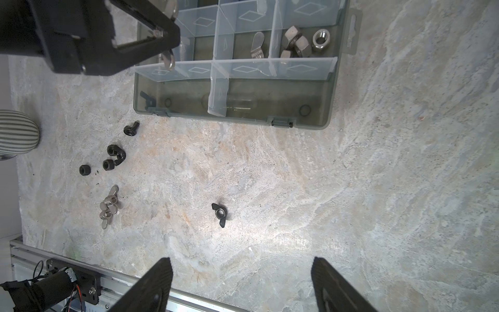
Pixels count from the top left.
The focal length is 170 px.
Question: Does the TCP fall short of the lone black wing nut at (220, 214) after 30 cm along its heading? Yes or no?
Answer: no

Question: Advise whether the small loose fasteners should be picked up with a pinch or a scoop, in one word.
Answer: Pinch

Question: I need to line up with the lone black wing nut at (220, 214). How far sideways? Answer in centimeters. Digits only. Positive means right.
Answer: -3.2

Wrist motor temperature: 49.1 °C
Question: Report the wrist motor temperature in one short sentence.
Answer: The wrist motor temperature is 49.1 °C.

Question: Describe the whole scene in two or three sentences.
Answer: A clear plastic organizer with several compartments sits on a stone-patterned surface, with some metal hardware inside it. Small dark and silver fasteners lie loose on the surface nearby. Dark gripper parts show at the bottom edge, and another black robotic arm or gripper reaches in from the upper left.

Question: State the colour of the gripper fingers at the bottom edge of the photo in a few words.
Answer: Black or very dark

